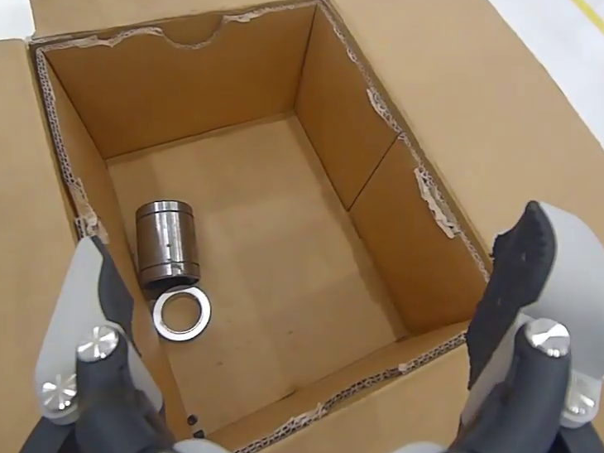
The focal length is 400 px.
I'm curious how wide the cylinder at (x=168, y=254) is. ~5 centimetres
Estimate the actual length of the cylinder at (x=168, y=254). ~8 centimetres
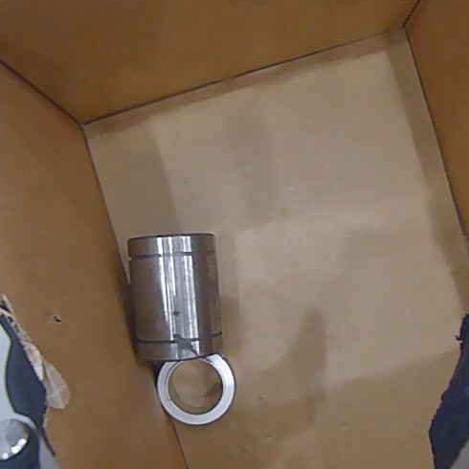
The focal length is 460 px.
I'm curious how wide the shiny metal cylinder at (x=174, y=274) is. ~5 centimetres
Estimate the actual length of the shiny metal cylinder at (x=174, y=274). ~7 centimetres
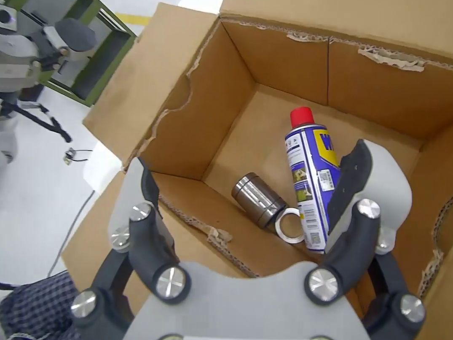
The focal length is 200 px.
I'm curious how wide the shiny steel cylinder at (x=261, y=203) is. ~5 centimetres
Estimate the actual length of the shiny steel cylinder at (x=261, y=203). ~7 centimetres
